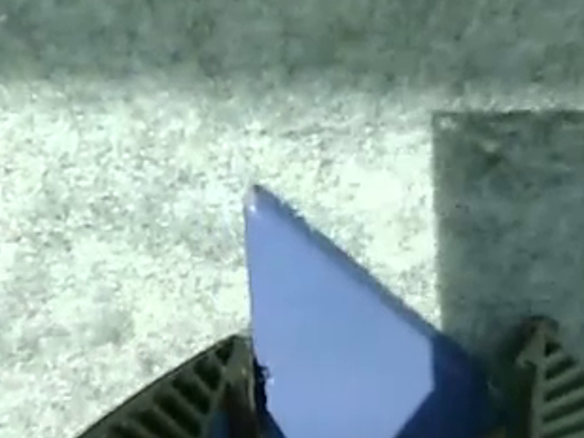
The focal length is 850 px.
The estimated depth of the dark blue triangle near 337,365 from the camera is 113 mm.
The distance from the camera to the surface at 499,57 is 101 mm.
From where the picture was taken, the surface at 530,242 is about 110 mm away.
From where the picture was taken, the surface at 14,431 is about 123 mm away.
The camera is separated from the surface at 135,29 by 100 mm.
The surface at 346,357 appears at a camera distance of 113 mm.
The surface at 499,57 and the dark blue triangle near 337,365 sit about 44 mm from each other.
Looking through the camera, the surface at 388,155 is about 106 mm away.
